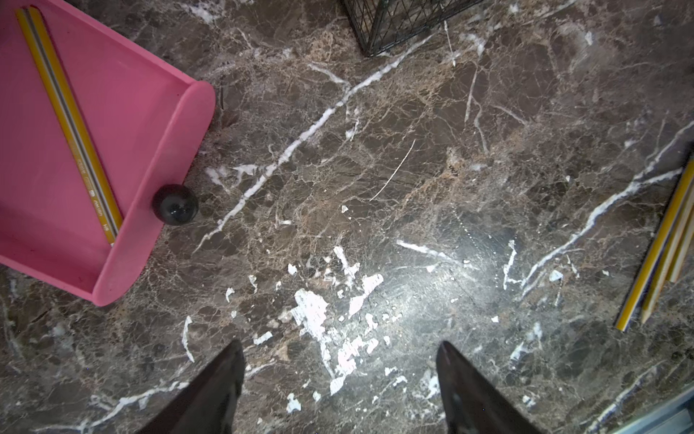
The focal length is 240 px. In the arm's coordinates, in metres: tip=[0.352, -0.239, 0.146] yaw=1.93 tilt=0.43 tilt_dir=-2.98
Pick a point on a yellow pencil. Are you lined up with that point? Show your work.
Yellow pencil: at (80, 142)
Where the gripper would land: (327, 267)
Offset right in the picture ≈ -0.193 m
Offset up in the picture ≈ 0.102 m
Picture right, in the arm's axes = (cos(yaw), sin(yaw)) = (cos(1.93), sin(1.93)) = (-0.352, 0.936)
Picture up, in the arm's axes = (-sin(yaw), cos(yaw)) = (-0.936, -0.352)
Move = offset right * picture right + offset up * picture up = -0.193 * (-0.352, 0.936) + 0.102 * (-0.936, -0.352) = (-0.028, -0.217) m
New position = tip + move = (0.352, -0.239) + (-0.028, -0.217) = (0.324, -0.456) m
Length of the move = sqrt((-0.028)^2 + (-0.217)^2) = 0.219 m
Lined up (within 0.02 m)? 0.219 >= 0.02, so no
